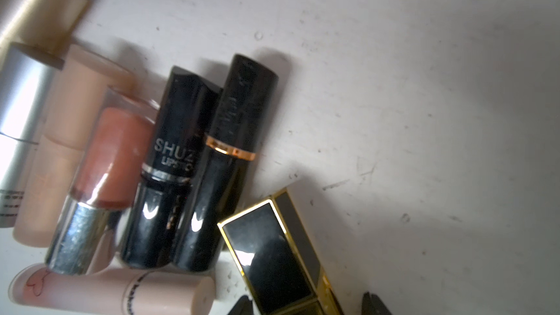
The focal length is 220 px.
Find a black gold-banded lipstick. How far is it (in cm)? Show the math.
Pixel: (228, 154)
Endpoints: (190, 270), (257, 62)
Apparent size = sqrt((257 - 190)^2 + (270 - 62)^2) = 219 px
Actual size ≈ 7.8 cm
Depth = focal length * actual size / apparent size = 220 * 7.8 / 219 = 7.8 cm
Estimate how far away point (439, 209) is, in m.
0.089
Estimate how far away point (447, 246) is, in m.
0.090
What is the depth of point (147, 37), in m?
0.097
